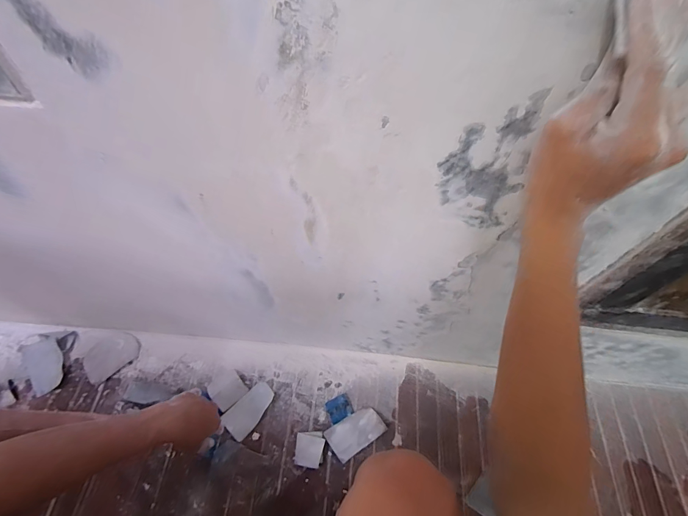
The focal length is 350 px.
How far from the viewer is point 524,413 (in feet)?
0.880

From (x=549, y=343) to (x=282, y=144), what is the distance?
0.265 meters

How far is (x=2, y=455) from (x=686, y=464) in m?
1.019

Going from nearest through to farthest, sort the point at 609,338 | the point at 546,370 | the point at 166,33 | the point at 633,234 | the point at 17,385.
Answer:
the point at 166,33
the point at 546,370
the point at 633,234
the point at 609,338
the point at 17,385

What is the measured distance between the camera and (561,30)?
208 millimetres

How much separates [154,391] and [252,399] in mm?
183

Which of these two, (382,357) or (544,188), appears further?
(382,357)

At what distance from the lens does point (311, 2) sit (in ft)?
0.687

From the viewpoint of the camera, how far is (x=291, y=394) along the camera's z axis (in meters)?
0.678

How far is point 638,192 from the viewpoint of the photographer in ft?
0.992

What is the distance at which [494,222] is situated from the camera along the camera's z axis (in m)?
0.355

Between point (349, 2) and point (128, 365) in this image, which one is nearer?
point (349, 2)

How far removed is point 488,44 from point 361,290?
340 millimetres

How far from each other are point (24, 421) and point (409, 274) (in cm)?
46.7

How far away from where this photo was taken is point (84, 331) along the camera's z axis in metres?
0.707

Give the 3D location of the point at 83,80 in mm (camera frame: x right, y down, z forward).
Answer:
(-193, -131, 261)

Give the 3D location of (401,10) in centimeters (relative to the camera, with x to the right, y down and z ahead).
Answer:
(3.4, -14.5, 20.6)

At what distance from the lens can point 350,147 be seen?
0.295m

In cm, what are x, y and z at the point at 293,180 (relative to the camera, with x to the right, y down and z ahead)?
(-4.8, -7.3, 33.5)

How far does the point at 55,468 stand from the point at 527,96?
1.588 feet

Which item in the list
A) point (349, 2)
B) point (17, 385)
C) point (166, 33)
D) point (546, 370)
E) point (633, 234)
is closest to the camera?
point (349, 2)

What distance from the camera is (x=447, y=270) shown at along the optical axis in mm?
441

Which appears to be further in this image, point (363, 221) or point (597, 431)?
point (597, 431)
